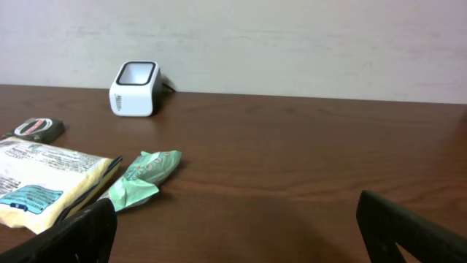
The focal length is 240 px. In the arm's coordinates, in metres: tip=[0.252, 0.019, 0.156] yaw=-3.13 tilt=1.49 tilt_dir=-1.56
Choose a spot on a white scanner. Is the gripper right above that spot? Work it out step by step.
White scanner: pixel (136, 86)
Where the gripper would land: below the picture
Gap right in the picture ~ -0.190 m
Gap up in the picture ~ 0.384 m
Picture right, in the arm's axes = (cos(yaw), sin(yaw)) = (cos(-3.13), sin(-3.13)) = (-1.000, -0.012)
Picture up, in the arm's axes = (-sin(yaw), cos(yaw)) = (0.012, -1.000)
Move = gap right * picture right + gap up * picture up = -0.190 * (-1.000, -0.012) + 0.384 * (0.012, -1.000) = (0.195, -0.382) m
New position = tip + move = (0.252, 0.019) + (0.195, -0.382) = (0.447, -0.363) m
Length of the move = sqrt(0.195**2 + (-0.382)**2) = 0.429 m
Lined up (within 0.02 m)? 0.429 >= 0.02, so no
